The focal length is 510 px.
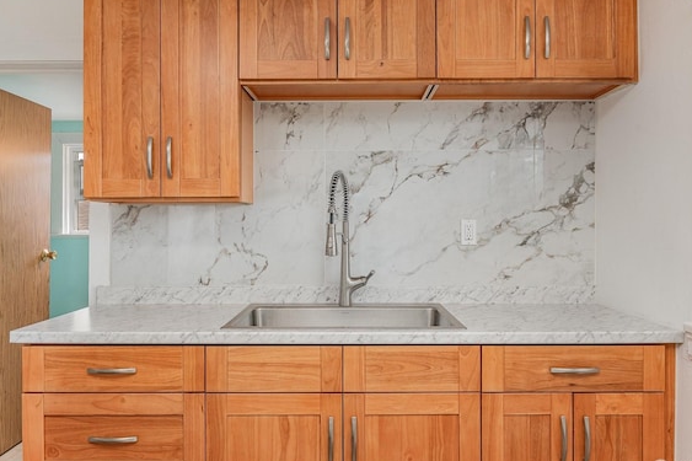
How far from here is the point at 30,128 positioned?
2.99 m

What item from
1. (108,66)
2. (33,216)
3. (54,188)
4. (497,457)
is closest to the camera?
(497,457)

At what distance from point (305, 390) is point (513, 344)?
67 centimetres

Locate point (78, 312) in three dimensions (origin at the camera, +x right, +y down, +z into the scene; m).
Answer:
(-1.06, 0.32, 2.01)

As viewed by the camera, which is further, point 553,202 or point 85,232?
point 85,232

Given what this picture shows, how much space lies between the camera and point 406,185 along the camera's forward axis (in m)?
2.21

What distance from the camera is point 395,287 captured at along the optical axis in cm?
221

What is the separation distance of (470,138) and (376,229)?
22.3 inches

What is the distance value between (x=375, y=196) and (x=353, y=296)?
1.48ft

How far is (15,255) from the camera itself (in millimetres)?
2852

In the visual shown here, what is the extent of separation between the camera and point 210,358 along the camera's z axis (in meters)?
1.61

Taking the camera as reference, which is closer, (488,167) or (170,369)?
(170,369)

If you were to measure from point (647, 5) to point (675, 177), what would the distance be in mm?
643

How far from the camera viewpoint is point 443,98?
7.12 feet

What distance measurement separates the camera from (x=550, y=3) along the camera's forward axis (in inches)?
72.3

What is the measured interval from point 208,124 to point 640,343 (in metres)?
1.65

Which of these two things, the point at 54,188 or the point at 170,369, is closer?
the point at 170,369

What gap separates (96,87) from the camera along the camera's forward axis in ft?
6.19

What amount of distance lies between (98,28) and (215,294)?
114 cm

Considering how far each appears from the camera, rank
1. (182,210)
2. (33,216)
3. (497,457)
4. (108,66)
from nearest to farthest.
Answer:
(497,457), (108,66), (182,210), (33,216)

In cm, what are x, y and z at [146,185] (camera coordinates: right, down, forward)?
(-74, -17, 190)

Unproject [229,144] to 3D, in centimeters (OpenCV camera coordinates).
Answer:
(-43, -32, 188)

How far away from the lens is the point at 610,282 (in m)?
2.06
